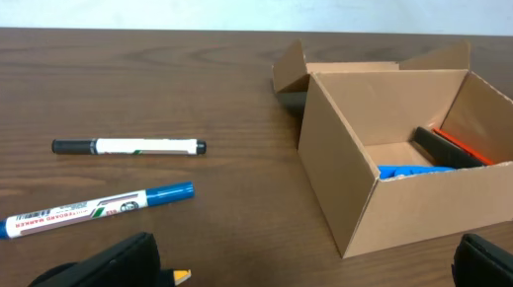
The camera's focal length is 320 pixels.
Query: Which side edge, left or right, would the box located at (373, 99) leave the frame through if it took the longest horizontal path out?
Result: left
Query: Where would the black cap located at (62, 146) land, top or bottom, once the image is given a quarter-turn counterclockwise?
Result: bottom
